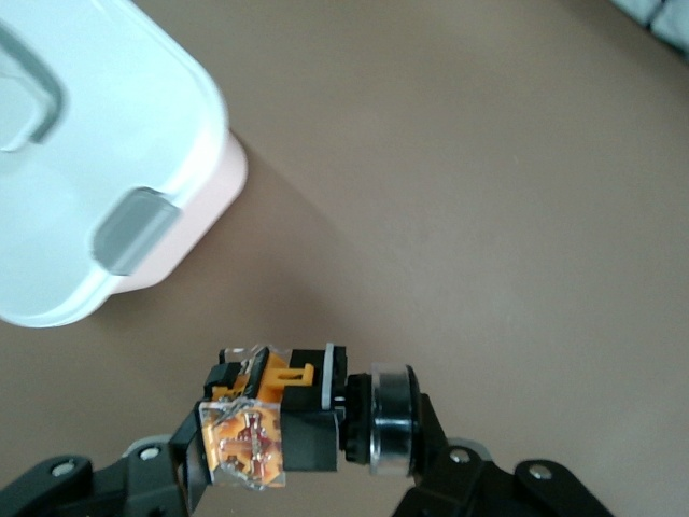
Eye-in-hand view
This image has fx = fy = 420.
Between the switch at (296, 420) and point (67, 317), the greater distance from the camera belongs to point (67, 317).
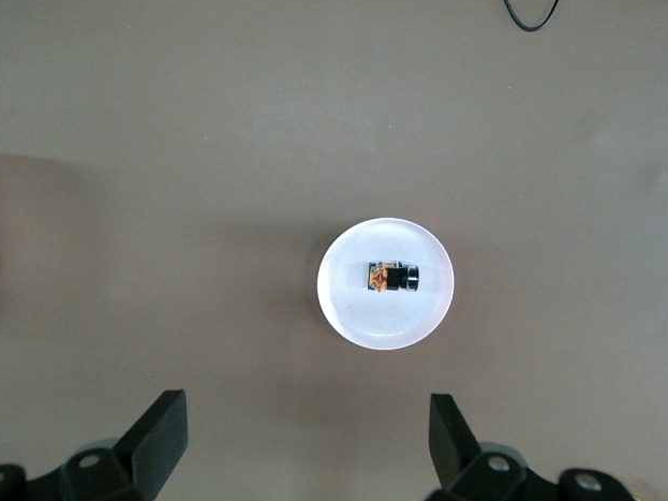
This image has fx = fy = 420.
Between point (631, 476) and point (459, 78), the greater distance from the camera belongs to point (631, 476).
